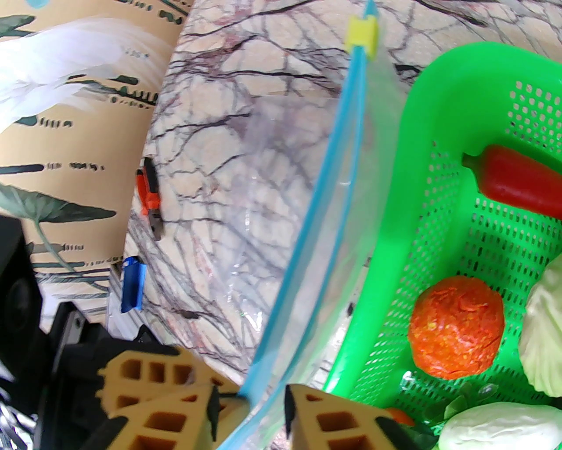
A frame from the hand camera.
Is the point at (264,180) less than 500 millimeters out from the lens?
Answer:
yes
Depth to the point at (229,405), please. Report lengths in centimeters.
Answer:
approximately 10.7 centimeters
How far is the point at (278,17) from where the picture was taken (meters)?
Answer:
approximately 0.308 meters
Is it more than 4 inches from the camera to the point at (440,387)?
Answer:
yes
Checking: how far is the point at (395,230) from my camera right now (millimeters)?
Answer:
approximately 141 millimeters
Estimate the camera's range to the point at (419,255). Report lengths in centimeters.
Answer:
approximately 15.6 centimeters
